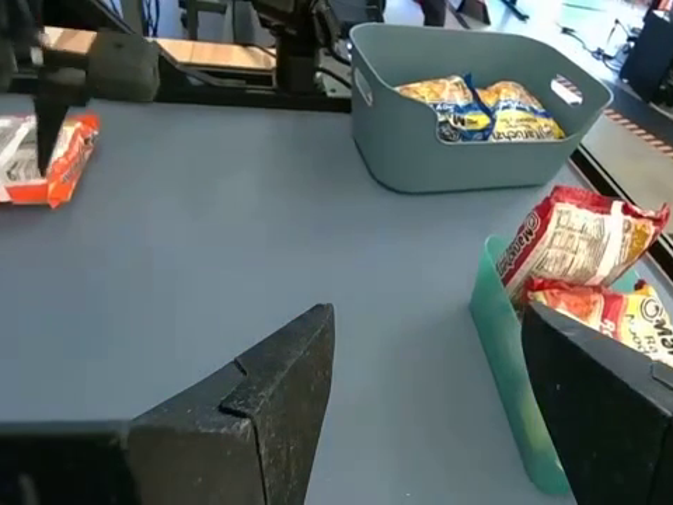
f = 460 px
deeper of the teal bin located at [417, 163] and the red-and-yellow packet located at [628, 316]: the teal bin
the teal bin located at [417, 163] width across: 28.5 centimeters
